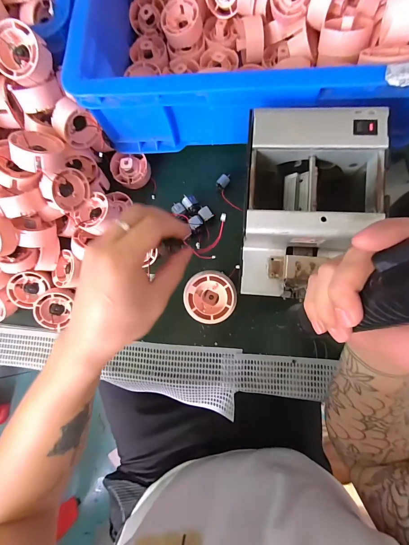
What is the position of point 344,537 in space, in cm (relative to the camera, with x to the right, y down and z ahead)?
(11.0, 20.8, 21.6)

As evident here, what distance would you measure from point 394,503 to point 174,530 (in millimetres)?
209

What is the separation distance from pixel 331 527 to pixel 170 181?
0.429 m

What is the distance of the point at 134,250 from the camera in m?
0.201

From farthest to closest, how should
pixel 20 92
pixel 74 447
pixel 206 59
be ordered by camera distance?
pixel 206 59, pixel 20 92, pixel 74 447

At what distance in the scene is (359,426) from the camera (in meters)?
0.290

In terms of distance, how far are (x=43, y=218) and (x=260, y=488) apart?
0.417 meters

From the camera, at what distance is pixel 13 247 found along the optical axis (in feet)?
1.151

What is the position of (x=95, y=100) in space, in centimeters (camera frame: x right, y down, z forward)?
(-12.0, -19.0, 30.3)

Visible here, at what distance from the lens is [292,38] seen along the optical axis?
340 millimetres

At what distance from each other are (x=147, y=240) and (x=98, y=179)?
0.240 m

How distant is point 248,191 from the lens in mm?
262

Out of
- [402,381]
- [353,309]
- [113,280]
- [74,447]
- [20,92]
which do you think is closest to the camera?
[353,309]

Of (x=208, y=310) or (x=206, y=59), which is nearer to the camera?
(x=208, y=310)

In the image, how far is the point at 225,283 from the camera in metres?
0.314

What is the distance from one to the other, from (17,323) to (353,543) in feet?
1.575

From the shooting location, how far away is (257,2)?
1.174 ft

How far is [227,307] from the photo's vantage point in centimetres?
31.2

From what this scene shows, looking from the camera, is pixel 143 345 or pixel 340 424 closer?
pixel 340 424

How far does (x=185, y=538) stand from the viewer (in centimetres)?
23.4

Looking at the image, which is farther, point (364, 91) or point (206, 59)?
point (206, 59)

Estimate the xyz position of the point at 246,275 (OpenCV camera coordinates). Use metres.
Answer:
(0.049, 0.004, 0.318)

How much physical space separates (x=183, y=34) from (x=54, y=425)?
499 millimetres
